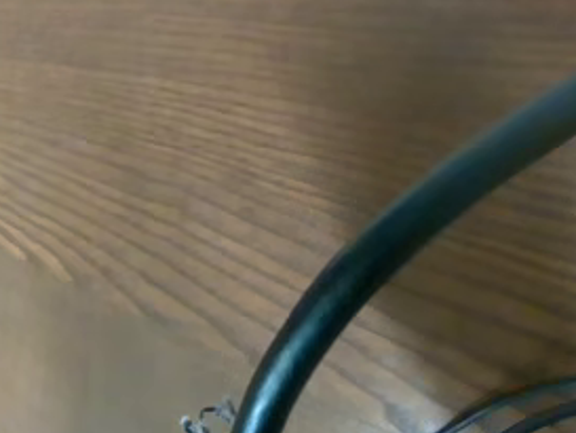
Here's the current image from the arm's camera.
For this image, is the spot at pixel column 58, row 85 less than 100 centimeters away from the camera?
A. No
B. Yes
B.
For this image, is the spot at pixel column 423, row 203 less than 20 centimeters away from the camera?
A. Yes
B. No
A.
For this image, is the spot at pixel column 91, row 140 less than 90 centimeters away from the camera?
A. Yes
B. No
A.
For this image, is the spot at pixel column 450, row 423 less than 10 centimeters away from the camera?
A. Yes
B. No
B.
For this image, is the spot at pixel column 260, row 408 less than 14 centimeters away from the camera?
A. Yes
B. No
A.
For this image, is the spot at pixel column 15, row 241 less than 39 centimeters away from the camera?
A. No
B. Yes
A.
